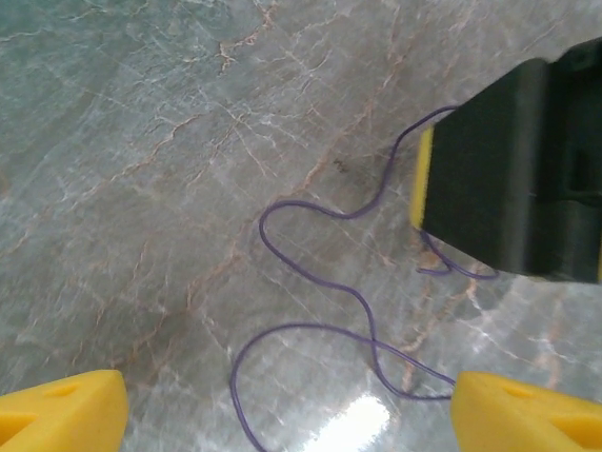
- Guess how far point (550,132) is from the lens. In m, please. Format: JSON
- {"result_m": 0.114}
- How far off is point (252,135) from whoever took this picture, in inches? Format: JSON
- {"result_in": 7.4}
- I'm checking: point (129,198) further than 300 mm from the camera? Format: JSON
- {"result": false}
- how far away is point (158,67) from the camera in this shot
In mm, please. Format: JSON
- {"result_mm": 180}
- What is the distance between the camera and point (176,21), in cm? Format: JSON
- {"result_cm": 18.7}
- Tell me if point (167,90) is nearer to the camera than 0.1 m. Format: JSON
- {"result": false}
